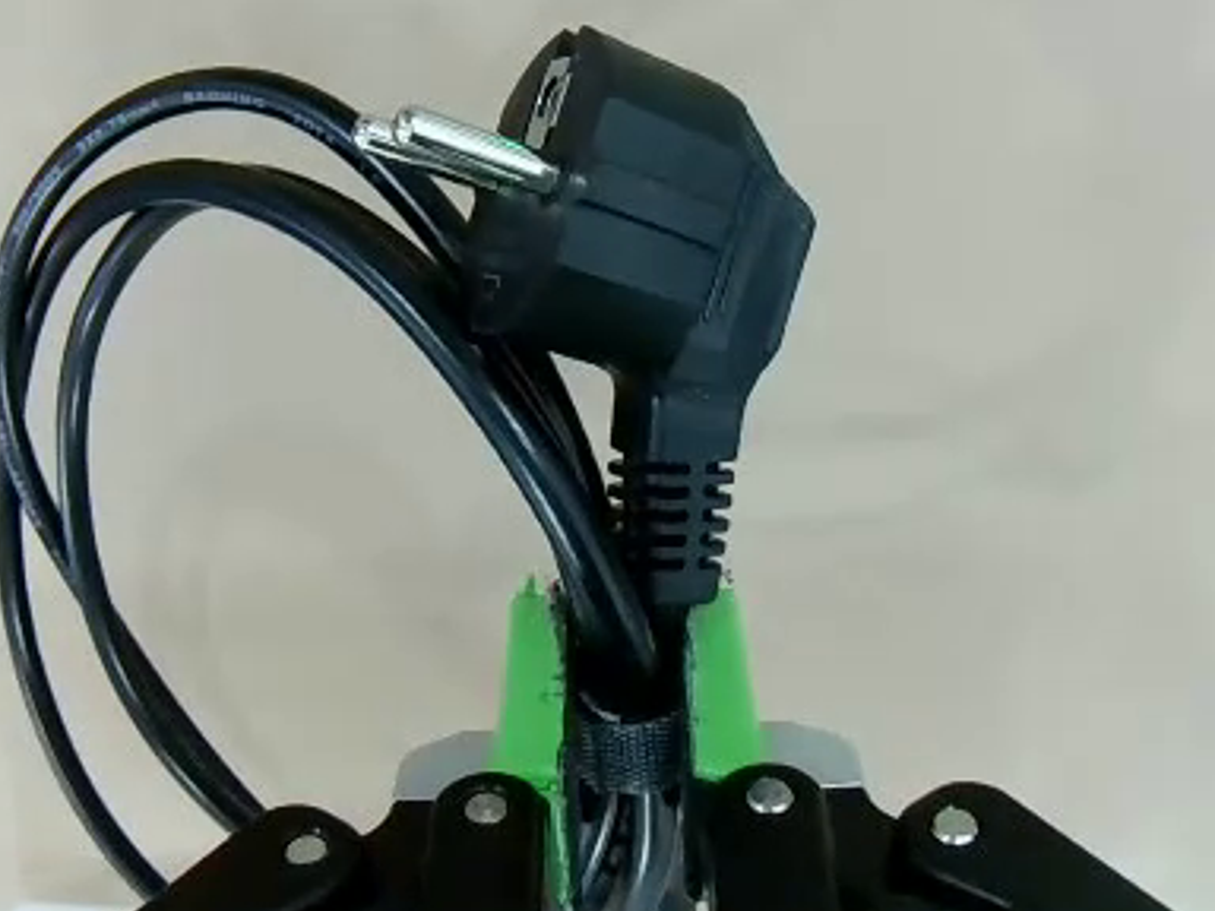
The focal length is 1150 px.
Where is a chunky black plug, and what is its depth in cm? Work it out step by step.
Pixel: (643, 257)
Opposite edges: (571, 357), (805, 206)
Size in pixels = √((805 - 571)² + (357 - 206)²) = 278 px
Physical size ≈ 3.2 cm
Distance = focal length · physical size / size in pixels = 1150 · 3.2 / 278 = 13.2 cm
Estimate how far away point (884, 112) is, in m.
0.280
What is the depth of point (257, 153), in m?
0.292
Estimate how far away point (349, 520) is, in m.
0.330
